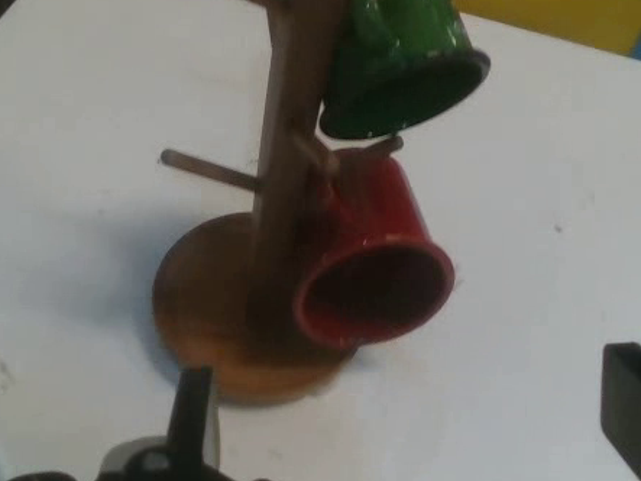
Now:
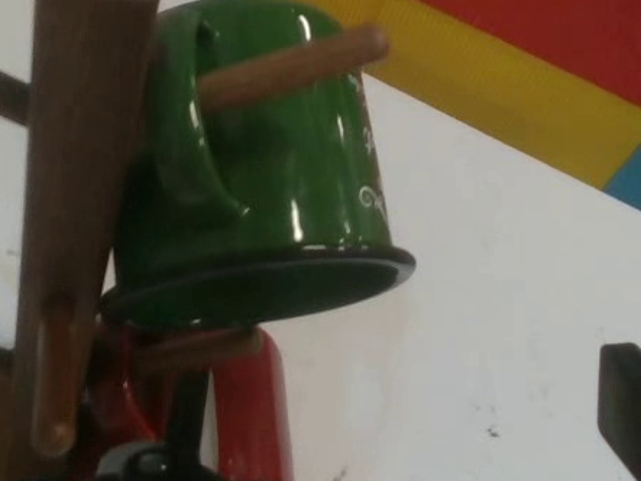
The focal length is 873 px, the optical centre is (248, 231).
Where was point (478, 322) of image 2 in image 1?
[534, 158]
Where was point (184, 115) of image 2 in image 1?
out of view
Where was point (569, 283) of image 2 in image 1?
[598, 121]
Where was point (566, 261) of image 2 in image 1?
[593, 107]
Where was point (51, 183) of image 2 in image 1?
[298, 43]
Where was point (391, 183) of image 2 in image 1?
hidden
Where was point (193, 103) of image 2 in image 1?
out of view
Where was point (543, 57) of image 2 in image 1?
out of view
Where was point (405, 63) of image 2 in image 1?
out of view
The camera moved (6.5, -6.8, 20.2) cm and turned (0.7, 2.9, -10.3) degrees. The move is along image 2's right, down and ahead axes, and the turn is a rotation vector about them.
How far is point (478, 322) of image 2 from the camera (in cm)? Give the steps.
Match in image 1: (534, 158)
Lens distortion: small
Without the rotation = (534, 158) rotated by (-0.7, -2.9, 10.3) degrees = (493, 217)
Shift in y = 217 − 322 = -105 px
Pixels from centre = 217 − 231 = -14 px
Depth = (focal length × move down − pixels from centre × move ahead) / shift = (873 × (-6.8) − (-14) × 20.2) / (-105) = (-5936.4 − (-282.8)) / (-105) = -5653.6 / (-105) = 53.8 cm
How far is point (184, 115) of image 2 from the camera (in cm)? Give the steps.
Match in image 1: out of view, so can't triangulate
Depth by eye ≈ 19.9 cm
